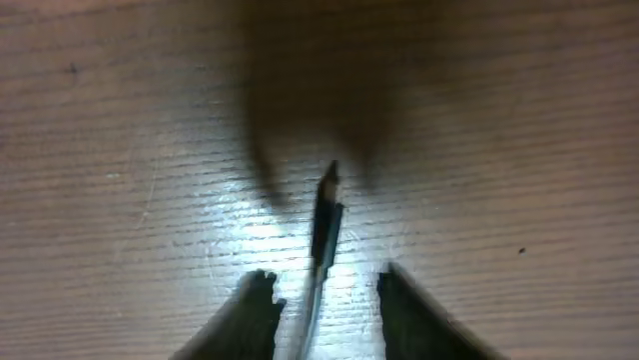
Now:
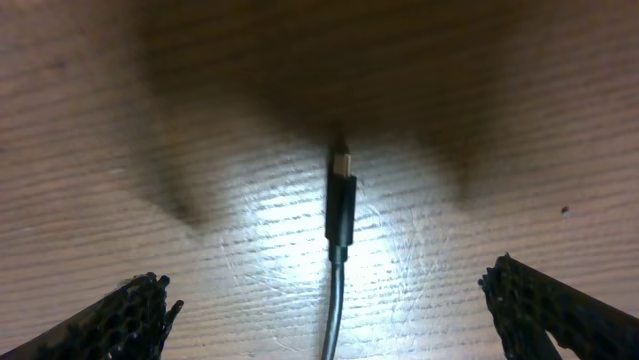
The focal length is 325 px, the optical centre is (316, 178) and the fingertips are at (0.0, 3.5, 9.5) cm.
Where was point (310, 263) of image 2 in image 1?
[290, 280]
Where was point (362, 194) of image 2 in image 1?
[346, 220]
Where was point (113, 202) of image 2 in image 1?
[104, 205]
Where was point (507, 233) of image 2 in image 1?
[471, 267]
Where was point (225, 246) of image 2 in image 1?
[210, 257]
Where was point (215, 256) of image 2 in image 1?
[199, 266]
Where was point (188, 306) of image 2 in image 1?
[165, 313]
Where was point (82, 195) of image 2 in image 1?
[74, 195]
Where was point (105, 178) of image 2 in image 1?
[100, 181]
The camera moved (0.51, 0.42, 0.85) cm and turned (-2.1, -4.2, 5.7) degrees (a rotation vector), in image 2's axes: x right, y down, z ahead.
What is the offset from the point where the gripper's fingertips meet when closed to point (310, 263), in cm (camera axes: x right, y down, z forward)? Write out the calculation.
Match in image 1: (290, 280)
Lens distortion: small
Corrected for the turn = (290, 280) rotated by (2.1, 4.2, -5.7) degrees = (324, 268)
Parallax in x = 324 − 310 = 14 px
Pixels from centre = 324 − 316 = 8 px
Depth = (focal length × move right − pixels from centre × move ahead) / parallax = (325 × 0.51 − 8 × 0.85) / 14 = (165.75 − 6.8) / 14 = 158.95 / 14 = 11.4 cm
Right of the camera = (x − centre x) × depth / focal length = (310 − 316) × 11.4 / 325 = -0.2 cm
Down from the camera = (y − centre y) × depth / focal length = (263 − 178) × 11.4 / 325 = 3.0 cm
Offset = (right, down, depth) − fingertips = (-0.2, 3.0, 11.4) − (0.0, 3.5, 9.5) = (-0.2, -0.5, 1.9) cm
Is that point where the fingertips would close? no
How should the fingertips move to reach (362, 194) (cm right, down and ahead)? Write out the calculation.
Match in image 1: (346, 220)
Lens distortion: small, but there's too little parallax to triangulate reliably
Depth by eye ≈ 11.1 cm
Right of the camera = (x − centre x) × depth / focal length = (362 − 316) × 11.1 / 325 = 1.6 cm
Down from the camera = (y − centre y) × depth / focal length = (194 − 178) × 11.1 / 325 = 0.5 cm
Offset = (right, down, depth) − fingertips = (1.6, 0.5, 11.1) − (0.0, 3.5, 9.5) = (1.6, -3.0, 1.6) cm
Is that point where the fingertips would close? no
